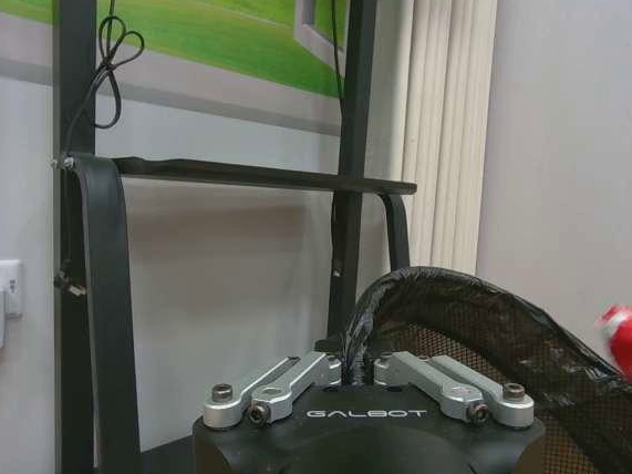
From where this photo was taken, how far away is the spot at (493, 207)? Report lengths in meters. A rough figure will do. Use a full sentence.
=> Relative to the camera, the spot at (493, 207) sits at a depth of 1.19 meters.
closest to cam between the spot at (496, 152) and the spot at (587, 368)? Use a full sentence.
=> Depth-wise, of the spot at (496, 152) and the spot at (587, 368), the nearer is the spot at (587, 368).
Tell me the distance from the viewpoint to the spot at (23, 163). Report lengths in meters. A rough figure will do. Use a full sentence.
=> Looking through the camera, the spot at (23, 163) is about 0.65 meters away.
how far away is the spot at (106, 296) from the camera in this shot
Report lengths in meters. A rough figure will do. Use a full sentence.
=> From where the picture was taken, the spot at (106, 296) is about 0.47 meters away.
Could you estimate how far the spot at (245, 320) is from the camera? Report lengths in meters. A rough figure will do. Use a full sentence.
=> The spot at (245, 320) lies at roughly 0.92 meters from the camera.
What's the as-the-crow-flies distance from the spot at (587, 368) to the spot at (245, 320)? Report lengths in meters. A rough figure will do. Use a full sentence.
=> A string stretched from the spot at (587, 368) to the spot at (245, 320) would measure 0.72 meters.
